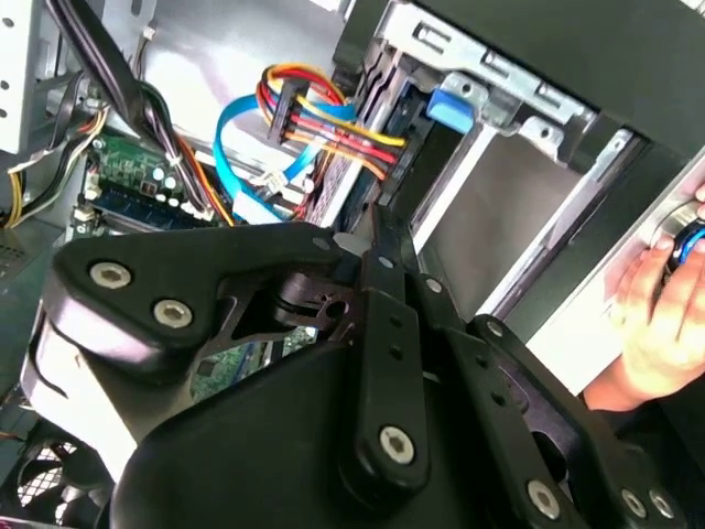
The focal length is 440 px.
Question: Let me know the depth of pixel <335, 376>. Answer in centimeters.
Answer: It's 8.2 cm away.

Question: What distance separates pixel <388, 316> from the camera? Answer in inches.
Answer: 3.7 in.

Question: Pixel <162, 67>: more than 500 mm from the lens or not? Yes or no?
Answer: no

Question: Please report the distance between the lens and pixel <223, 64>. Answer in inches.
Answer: That's 11.5 in.

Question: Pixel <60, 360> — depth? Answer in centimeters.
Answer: 7.0 cm.

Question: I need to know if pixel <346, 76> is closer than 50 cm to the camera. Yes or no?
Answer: yes

